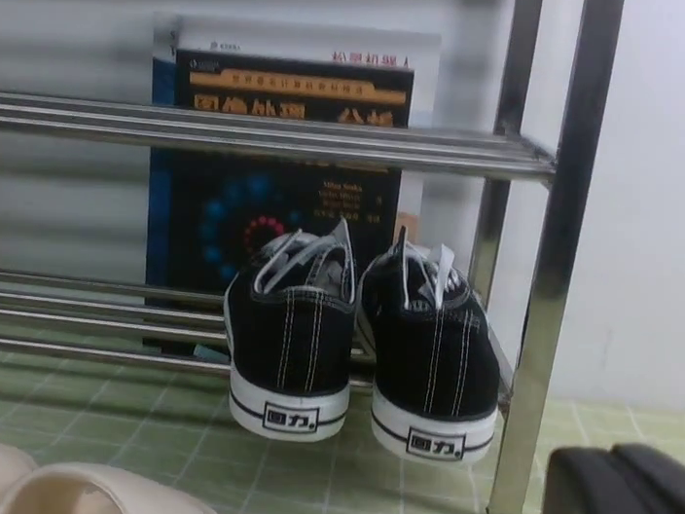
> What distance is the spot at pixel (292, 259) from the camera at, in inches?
22.8
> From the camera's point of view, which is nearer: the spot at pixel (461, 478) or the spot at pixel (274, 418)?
spot at pixel (274, 418)
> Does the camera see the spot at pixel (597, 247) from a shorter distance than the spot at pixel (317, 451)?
no
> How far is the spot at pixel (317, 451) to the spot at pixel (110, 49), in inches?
14.9
